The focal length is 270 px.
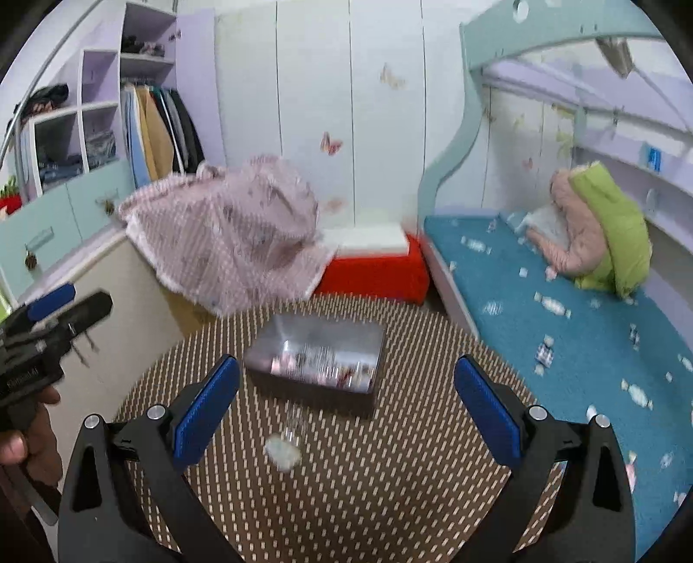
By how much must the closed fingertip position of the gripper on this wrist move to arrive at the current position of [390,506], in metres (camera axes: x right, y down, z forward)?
(0.039, 0.167, 0.049)

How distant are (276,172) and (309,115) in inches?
16.28

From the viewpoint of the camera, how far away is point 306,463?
0.223 meters

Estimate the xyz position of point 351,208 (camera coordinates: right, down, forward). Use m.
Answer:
(0.031, -0.430, 1.518)

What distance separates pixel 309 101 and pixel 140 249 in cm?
109.4

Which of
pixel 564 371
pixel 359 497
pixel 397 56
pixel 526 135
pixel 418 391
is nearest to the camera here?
pixel 359 497

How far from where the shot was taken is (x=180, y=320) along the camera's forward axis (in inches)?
42.62

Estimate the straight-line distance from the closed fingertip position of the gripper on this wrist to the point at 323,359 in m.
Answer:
0.222

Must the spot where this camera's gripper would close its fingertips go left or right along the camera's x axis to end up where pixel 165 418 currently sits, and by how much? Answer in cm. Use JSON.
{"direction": "left", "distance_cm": 5.6}

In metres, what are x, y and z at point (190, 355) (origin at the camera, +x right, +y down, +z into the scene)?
(-0.239, 0.112, 0.351)

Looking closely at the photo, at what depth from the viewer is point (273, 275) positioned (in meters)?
1.122

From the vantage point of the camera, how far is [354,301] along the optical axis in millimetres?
445

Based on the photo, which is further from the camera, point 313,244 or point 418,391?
point 313,244

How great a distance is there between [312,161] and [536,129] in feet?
4.632

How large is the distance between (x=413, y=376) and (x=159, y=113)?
1430 mm

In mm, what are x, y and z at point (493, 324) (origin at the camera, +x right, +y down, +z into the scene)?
(467, 133, 749)

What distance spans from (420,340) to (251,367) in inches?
8.97

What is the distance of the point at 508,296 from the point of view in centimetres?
85.4

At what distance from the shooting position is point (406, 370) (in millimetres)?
319

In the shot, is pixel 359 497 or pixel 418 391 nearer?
pixel 359 497

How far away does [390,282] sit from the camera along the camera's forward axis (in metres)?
1.355

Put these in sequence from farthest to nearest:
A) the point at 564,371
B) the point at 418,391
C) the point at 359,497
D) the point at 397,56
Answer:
the point at 397,56 > the point at 564,371 > the point at 418,391 > the point at 359,497

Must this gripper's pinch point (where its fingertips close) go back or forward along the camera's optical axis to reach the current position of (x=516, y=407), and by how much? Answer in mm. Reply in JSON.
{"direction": "back", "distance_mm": 63}

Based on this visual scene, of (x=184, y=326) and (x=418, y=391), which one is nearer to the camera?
(x=418, y=391)

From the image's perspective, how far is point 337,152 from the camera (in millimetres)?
1340

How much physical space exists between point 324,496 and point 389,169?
58.03 inches

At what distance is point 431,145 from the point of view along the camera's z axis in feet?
4.225
